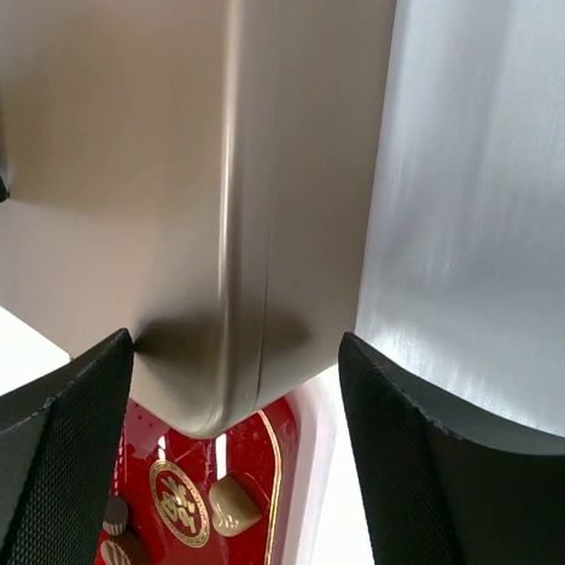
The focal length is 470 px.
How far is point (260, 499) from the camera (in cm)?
21.8
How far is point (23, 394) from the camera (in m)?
0.095
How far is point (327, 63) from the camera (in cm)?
11.4
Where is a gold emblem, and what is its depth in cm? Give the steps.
Pixel: (176, 497)
Endpoints: (158, 462), (201, 547)
Apparent size = √((201 − 158)² + (547 − 462)²) = 95 px
Real size ≈ 5.3 cm
Distance = focal length × real size ÷ apparent size = 470 × 5.3 ÷ 95 = 26.2 cm
